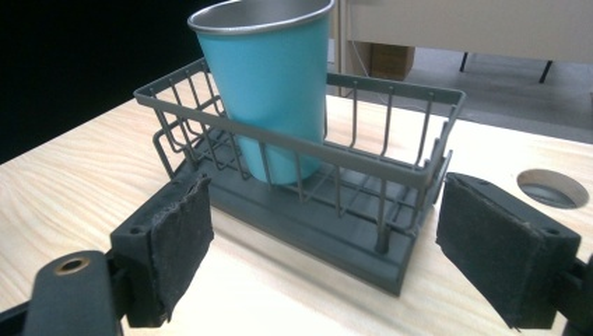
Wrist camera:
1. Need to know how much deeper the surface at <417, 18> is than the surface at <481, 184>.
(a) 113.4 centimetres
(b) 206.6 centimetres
(a)
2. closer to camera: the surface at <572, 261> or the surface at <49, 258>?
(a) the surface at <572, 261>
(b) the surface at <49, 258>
(a)
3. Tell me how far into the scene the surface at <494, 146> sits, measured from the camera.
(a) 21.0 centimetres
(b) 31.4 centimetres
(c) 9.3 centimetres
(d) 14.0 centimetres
(b)
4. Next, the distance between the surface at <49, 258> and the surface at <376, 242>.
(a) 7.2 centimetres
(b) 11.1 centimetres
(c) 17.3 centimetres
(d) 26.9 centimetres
(d)
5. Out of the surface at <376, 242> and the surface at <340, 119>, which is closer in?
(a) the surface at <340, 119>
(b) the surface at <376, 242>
(b)
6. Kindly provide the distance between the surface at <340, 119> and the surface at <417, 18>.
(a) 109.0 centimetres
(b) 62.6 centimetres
(a)
